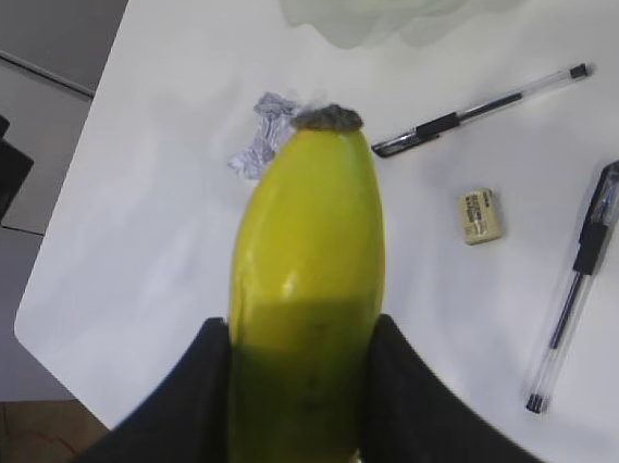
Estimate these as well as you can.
- How far apart are pixel (306, 78) and pixel (608, 207) in real space, point to point (inches)?
= 11.0
- Is pixel (257, 224) further away from the camera than pixel (13, 424)? Return a boolean.
= False
- I'm wondering how far pixel (186, 323) is from pixel (61, 107). Use inches.
= 33.3
- which is deeper pixel (61, 107) or pixel (608, 207)
= pixel (61, 107)
- is pixel (186, 323) closer than 10 inches to the camera
Return a boolean.
= False
- Calculate the distance from pixel (291, 102) to pixel (13, 424). Use inches.
= 89.6
- Let me know whether pixel (306, 78) is farther from the camera than 15 inches. Return a boolean.
= True
